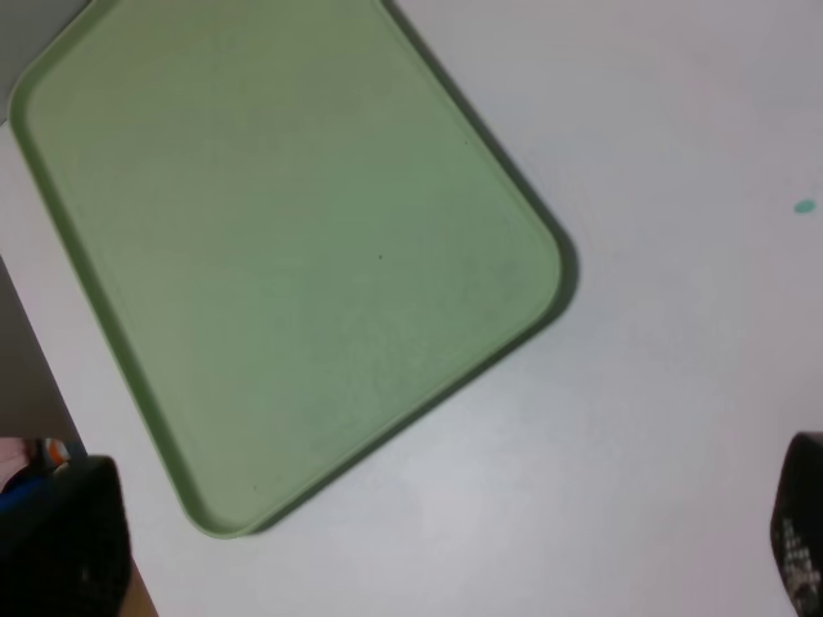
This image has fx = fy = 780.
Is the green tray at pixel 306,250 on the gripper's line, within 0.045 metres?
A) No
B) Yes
A

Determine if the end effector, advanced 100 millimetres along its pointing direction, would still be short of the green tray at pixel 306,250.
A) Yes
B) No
A

